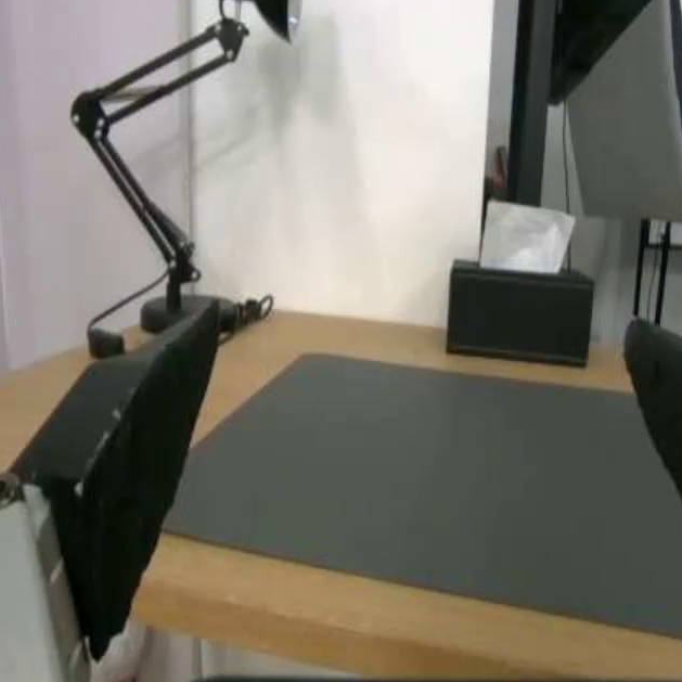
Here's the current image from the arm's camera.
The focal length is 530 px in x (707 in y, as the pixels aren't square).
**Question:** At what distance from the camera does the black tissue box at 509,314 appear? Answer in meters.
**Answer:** Approximately 0.726 m

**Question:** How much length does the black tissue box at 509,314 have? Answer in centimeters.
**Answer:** Approximately 18.9 cm

